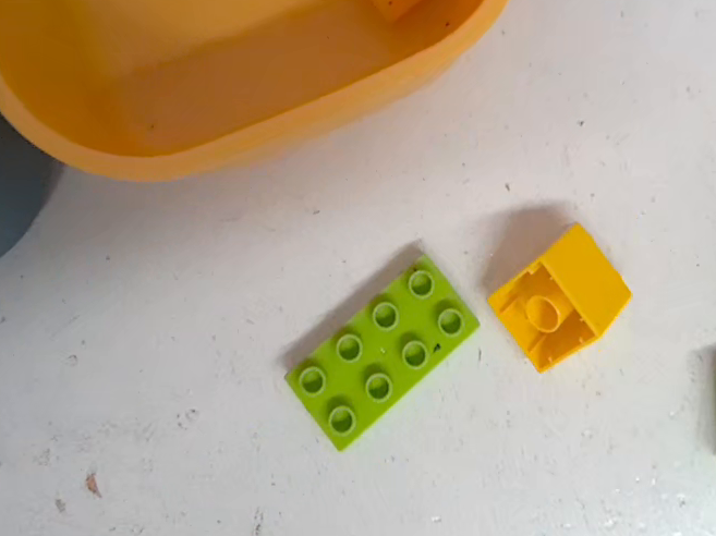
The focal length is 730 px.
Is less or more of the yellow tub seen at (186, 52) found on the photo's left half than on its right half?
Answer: More.
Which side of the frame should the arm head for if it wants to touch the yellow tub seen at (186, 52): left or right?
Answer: Left.
